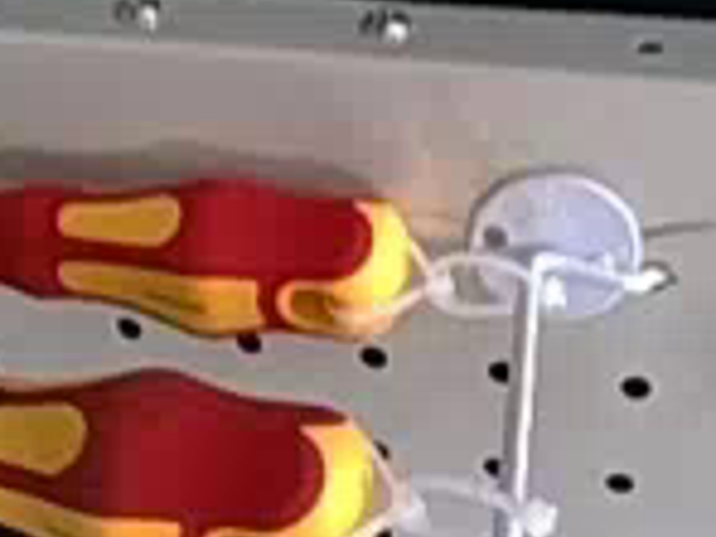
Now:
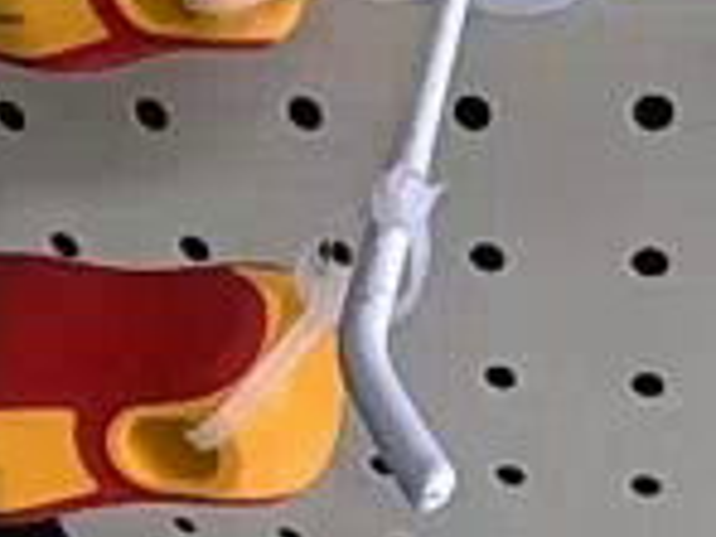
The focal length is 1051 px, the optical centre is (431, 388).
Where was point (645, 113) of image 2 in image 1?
[630, 387]
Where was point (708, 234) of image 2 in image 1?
[666, 468]
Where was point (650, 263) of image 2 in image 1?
[619, 484]
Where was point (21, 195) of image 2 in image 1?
hidden
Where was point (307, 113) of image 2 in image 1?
[375, 358]
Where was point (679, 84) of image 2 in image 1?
[658, 372]
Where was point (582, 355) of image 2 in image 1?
out of view
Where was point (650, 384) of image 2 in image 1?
out of view
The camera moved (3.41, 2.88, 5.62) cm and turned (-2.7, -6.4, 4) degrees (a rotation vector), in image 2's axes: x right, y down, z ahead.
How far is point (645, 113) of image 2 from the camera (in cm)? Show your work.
Same point in image 1: (630, 387)
Lens distortion: small
With the camera's turn undone = (630, 387) rotated by (2.7, 6.4, -4) degrees = (753, 318)
Shift in y = 318 - 113 = 205 px
Pixels from centre = 318 - 388 = -70 px
Depth = (focal length · move down - pixels from centre · move ahead) / shift = (1051 · 2.88 - (-70) · 5.62) / 205 = (3026.88 - (-393.4)) / 205 = 3420.28 / 205 = 16.7 cm
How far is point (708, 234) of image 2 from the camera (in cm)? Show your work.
Same point in image 1: (666, 468)
Lens distortion: small
With the camera's turn undone = (666, 468) rotated by (2.7, 6.4, -4) degrees = (796, 399)
Shift in y = 399 - 234 = 165 px
Pixels from centre = 399 - 388 = 11 px
Depth = (focal length · move down - pixels from centre · move ahead) / shift = (1051 · 2.88 - 11 · 5.62) / 165 = (3026.88 - 61.82) / 165 = 2965.06 / 165 = 18.0 cm
